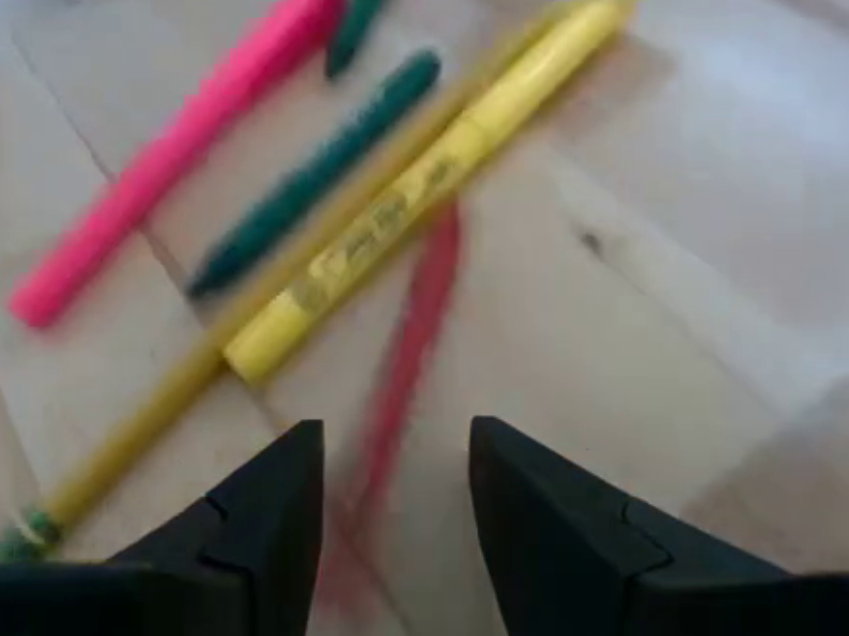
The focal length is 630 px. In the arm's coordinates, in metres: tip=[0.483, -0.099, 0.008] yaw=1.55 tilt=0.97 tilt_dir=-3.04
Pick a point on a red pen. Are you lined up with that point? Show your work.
Red pen: pixel (409, 335)
Where the gripper would land if lowered straight down: (404, 463)
Offset right in the picture ≈ 0.003 m
Offset up in the picture ≈ 0.026 m
Picture right, in the arm's axes = (cos(yaw), sin(yaw)) = (cos(1.55), sin(1.55)) = (0.021, 1.000)
Picture up, in the arm's axes = (-sin(yaw), cos(yaw)) = (-1.000, 0.021)
Move = offset right × picture right + offset up × picture up = 0.003 × (0.021, 1.000) + 0.026 × (-1.000, 0.021) = (-0.026, 0.004) m
Target = tip + move = (0.483, -0.099) + (-0.026, 0.004) = (0.457, -0.095) m
Length of the move = √((-0.026)² + 0.004²) = 0.026 m
Lined up (within 0.02 m)? 0.026 ≥ 0.02, so no
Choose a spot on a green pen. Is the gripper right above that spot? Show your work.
Green pen: pixel (322, 171)
Where the gripper would land if lowered straight down: (404, 463)
Offset right in the picture ≈ -0.014 m
Offset up in the picture ≈ 0.072 m
Picture right, in the arm's axes = (cos(yaw), sin(yaw)) = (cos(1.55), sin(1.55)) = (0.021, 1.000)
Picture up, in the arm's axes = (-sin(yaw), cos(yaw)) = (-1.000, 0.021)
Move = offset right × picture right + offset up × picture up = -0.014 × (0.021, 1.000) + 0.072 × (-1.000, 0.021) = (-0.072, -0.012) m
Target = tip + move = (0.483, -0.099) + (-0.072, -0.012) = (0.411, -0.111) m
Length of the move = √((-0.072)² + (-0.012)²) = 0.073 m
Lined up (within 0.02 m)? 0.073 ≥ 0.02, so no
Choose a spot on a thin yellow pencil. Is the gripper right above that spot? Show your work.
Thin yellow pencil: pixel (107, 468)
Where the gripper would land if lowered straight down: (404, 463)
Offset right in the picture ≈ -0.057 m
Offset up in the picture ≈ 0.002 m
Picture right, in the arm's axes = (cos(yaw), sin(yaw)) = (cos(1.55), sin(1.55)) = (0.021, 1.000)
Picture up, in the arm's axes = (-sin(yaw), cos(yaw)) = (-1.000, 0.021)
Move = offset right × picture right + offset up × picture up = -0.057 × (0.021, 1.000) + 0.002 × (-1.000, 0.021) = (-0.003, -0.057) m
Target = tip + move = (0.483, -0.099) + (-0.003, -0.057) = (0.480, -0.156) m
Length of the move = √((-0.003)² + (-0.057)²) = 0.057 m
Lined up (within 0.02 m)? 0.057 ≥ 0.02, so no
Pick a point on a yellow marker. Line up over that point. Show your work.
Yellow marker: pixel (436, 161)
Where the gripper would land if lowered straight down: (404, 463)
Offset right in the picture ≈ 0.013 m
Offset up in the picture ≈ 0.065 m
Picture right, in the arm's axes = (cos(yaw), sin(yaw)) = (cos(1.55), sin(1.55)) = (0.021, 1.000)
Picture up, in the arm's axes = (-sin(yaw), cos(yaw)) = (-1.000, 0.021)
Move = offset right × picture right + offset up × picture up = 0.013 × (0.021, 1.000) + 0.065 × (-1.000, 0.021) = (-0.065, 0.014) m
Target = tip + move = (0.483, -0.099) + (-0.065, 0.014) = (0.418, -0.085) m
Length of the move = √((-0.065)² + 0.014²) = 0.066 m
Lined up to begin with (within 0.02 m)? 0.066 ≥ 0.02, so no
